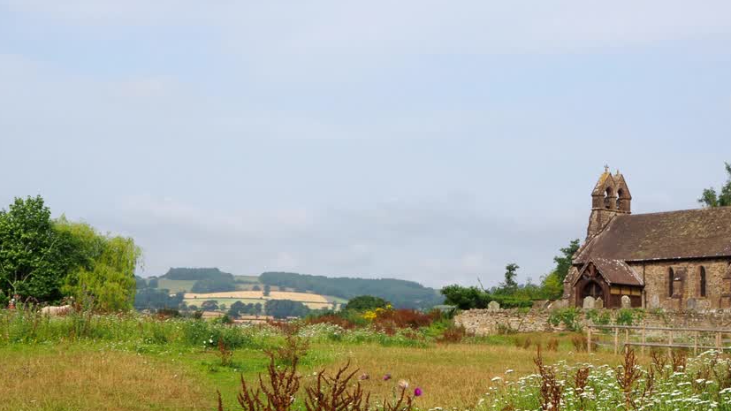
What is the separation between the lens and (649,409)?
8.87 meters

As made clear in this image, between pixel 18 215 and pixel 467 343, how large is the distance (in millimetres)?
30742

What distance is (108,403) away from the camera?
40.7 feet

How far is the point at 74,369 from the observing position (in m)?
15.5

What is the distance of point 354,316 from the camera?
44.1 m

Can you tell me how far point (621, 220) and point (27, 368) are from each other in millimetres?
53452

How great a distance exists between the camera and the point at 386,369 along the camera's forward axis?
17853 millimetres

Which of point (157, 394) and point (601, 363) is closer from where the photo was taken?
point (157, 394)

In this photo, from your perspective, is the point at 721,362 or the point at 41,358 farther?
the point at 41,358

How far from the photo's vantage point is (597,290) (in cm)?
5529

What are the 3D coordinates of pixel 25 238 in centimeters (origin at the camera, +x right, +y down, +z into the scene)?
(-1964, 189, 4822)

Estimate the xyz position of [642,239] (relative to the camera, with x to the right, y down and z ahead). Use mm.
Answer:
(19096, 2375, 58593)

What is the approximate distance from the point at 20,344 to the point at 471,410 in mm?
13120

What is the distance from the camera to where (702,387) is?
9.81 meters

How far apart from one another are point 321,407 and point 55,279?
47.1 m

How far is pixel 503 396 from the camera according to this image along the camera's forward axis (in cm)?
1169

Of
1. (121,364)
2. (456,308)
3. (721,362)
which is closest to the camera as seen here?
(721,362)

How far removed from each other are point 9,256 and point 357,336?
2730cm

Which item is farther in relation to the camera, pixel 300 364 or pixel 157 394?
pixel 300 364

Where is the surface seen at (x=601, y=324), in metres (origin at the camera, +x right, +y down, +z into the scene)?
(10.46, 5.29, 37.68)

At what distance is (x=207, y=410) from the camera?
12441 millimetres

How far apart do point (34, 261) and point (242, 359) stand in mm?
32206

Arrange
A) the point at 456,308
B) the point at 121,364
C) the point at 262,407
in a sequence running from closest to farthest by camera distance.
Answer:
1. the point at 262,407
2. the point at 121,364
3. the point at 456,308
